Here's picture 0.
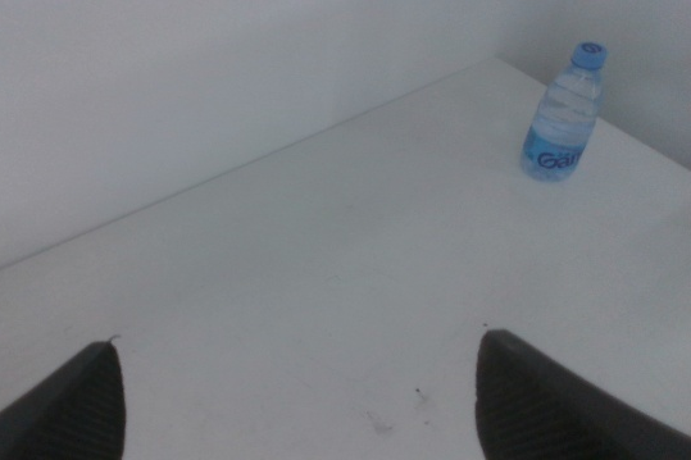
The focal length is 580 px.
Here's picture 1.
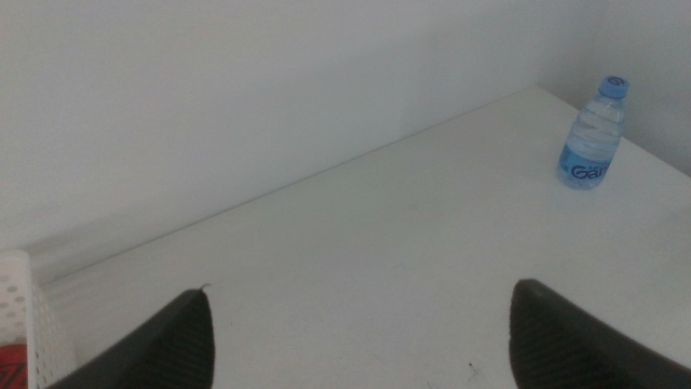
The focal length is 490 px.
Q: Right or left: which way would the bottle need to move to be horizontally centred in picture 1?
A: left
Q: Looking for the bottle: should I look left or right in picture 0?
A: right
